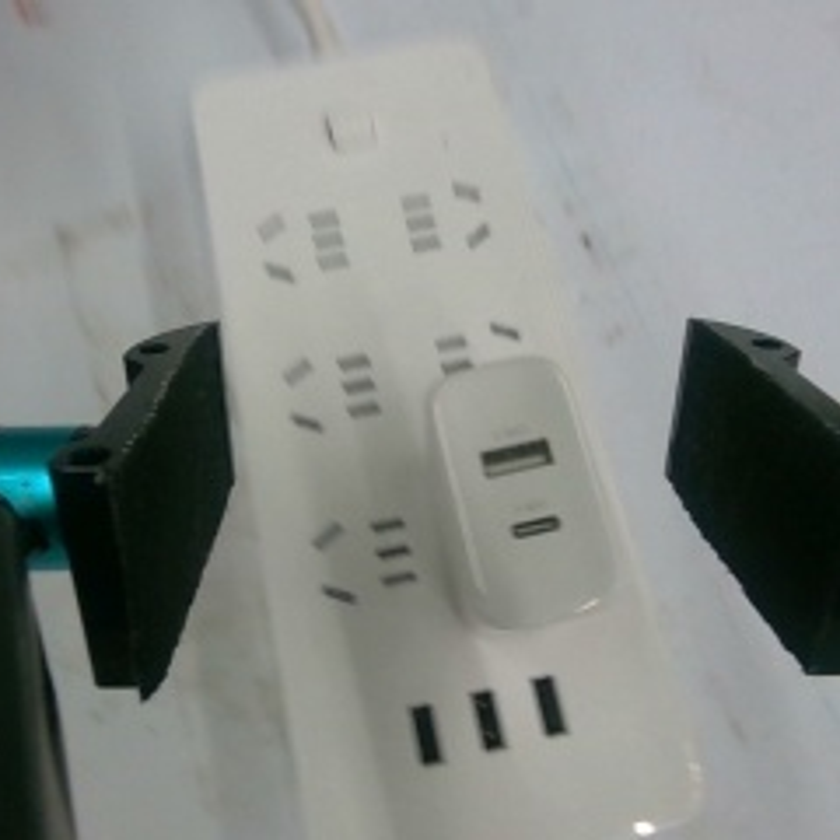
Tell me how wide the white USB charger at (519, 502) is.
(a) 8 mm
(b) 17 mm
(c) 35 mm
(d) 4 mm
(c)
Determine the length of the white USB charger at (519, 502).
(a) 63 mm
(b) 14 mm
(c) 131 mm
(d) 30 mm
(a)
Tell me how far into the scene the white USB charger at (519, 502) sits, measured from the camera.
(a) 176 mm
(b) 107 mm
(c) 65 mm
(a)
